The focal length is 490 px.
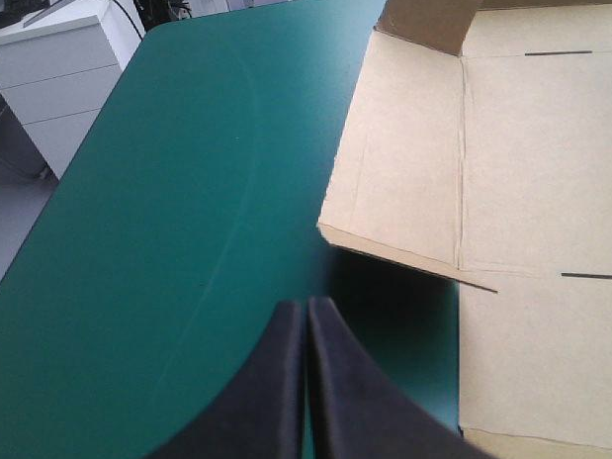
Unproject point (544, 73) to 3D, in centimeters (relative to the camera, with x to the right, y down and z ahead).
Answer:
(20.6, -13.5, 42.5)

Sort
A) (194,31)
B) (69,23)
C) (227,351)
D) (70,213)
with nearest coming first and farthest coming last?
1. (227,351)
2. (70,213)
3. (194,31)
4. (69,23)

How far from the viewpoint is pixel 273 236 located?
0.367 metres

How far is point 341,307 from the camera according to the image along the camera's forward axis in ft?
1.035

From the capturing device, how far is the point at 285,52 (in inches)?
22.45

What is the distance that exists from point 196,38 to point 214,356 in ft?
1.599

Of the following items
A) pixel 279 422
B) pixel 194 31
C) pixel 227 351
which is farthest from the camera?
pixel 194 31

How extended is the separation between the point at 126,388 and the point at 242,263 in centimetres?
10.9

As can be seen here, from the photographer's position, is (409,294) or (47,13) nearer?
(409,294)

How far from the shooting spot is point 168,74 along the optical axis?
58.6 cm

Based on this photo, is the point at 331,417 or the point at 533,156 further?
the point at 533,156

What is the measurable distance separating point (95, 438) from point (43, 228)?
0.701 feet

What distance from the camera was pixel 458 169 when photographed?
36.8 centimetres

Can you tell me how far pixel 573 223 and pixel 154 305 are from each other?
0.288 metres

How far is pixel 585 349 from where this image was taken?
271mm

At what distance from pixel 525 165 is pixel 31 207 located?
77.17 inches

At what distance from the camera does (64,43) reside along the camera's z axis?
1.476 m

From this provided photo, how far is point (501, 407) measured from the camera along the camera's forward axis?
258 mm

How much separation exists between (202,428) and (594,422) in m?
0.244

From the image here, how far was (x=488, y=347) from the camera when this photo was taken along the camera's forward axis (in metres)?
0.279

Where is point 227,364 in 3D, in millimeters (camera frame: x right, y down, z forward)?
(-48, 82, 303)

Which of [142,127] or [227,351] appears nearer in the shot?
[227,351]

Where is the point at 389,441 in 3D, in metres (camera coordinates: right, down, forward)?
(0.011, 0.027, 0.065)
